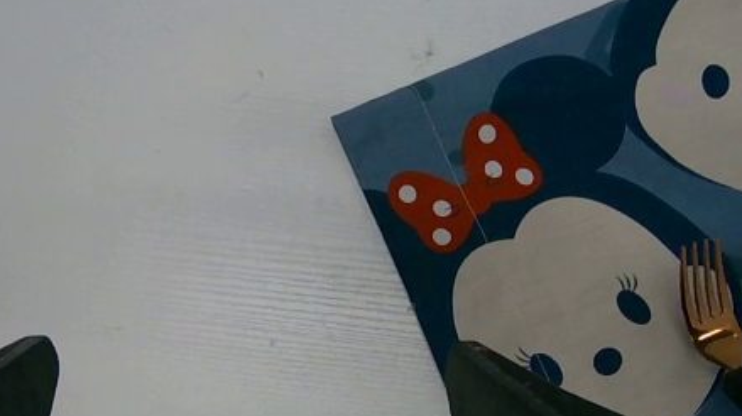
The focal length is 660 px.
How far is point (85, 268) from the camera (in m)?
0.369
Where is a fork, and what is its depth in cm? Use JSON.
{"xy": [715, 332], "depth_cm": 31.9}
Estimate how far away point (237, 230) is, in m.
0.362
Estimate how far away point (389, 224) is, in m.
0.351
